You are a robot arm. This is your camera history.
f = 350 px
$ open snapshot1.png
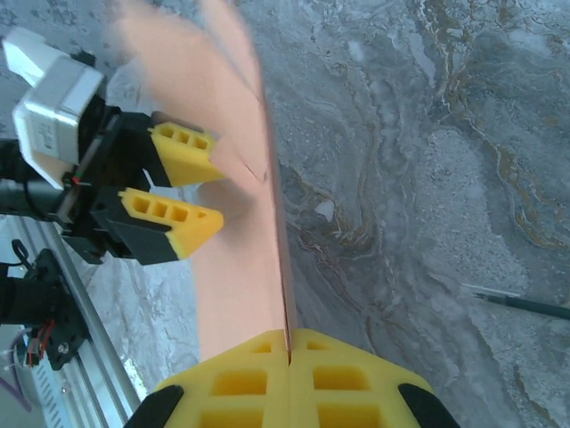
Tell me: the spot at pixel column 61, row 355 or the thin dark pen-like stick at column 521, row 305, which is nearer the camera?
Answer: The thin dark pen-like stick at column 521, row 305.
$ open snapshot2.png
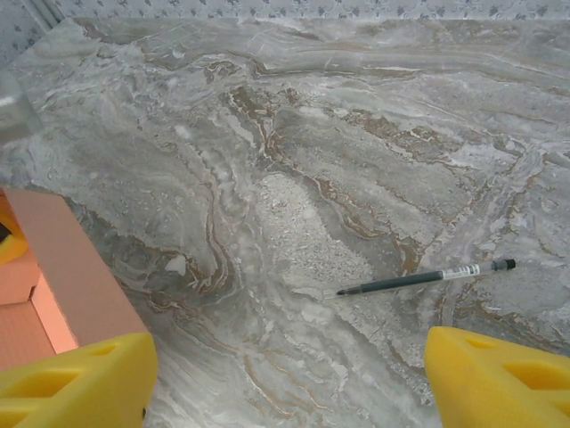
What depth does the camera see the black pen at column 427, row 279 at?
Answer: 25.7 cm.
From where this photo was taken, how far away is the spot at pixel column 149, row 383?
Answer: 9.1 cm.
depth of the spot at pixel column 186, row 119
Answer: 42.9 cm.
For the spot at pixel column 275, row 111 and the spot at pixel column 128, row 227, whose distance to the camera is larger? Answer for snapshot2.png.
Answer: The spot at pixel column 275, row 111.
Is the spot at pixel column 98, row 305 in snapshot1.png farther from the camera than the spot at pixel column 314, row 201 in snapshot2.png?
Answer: Yes.
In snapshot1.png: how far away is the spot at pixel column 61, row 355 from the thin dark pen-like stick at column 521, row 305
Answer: 52.6 cm.
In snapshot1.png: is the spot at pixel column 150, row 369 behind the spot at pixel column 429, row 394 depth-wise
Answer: Yes.
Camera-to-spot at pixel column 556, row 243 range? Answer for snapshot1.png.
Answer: 23.9 cm.
